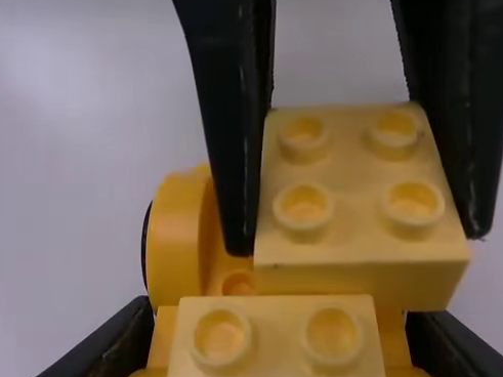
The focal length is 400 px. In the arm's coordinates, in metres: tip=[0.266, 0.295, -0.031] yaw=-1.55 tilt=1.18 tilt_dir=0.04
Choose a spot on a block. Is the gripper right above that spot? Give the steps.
Block: pixel (362, 176)
Going straight down, the gripper lands at: (282, 319)
Error right in the image ≈ 0.016 m
Error up in the image ≈ 0.009 m
Image right, in the arm's axes = (cos(yaw), sin(yaw)) = (cos(-1.55), sin(-1.55)) = (0.021, -1.000)
Image up, in the arm's axes = (-sin(yaw), cos(yaw)) = (1.000, 0.021)
Move = error right * image right + error up * image up = 0.016 * (0.021, -1.000) + 0.009 * (1.000, 0.021) = (0.009, -0.016) m
Goal = tip + move = (0.266, 0.295) + (0.009, -0.016) = (0.275, 0.279) m
Length of the move = sqrt(0.009^2 + (-0.016)^2) = 0.018 m
Lined up (within 0.02 m)? 0.018 < 0.02, so yes
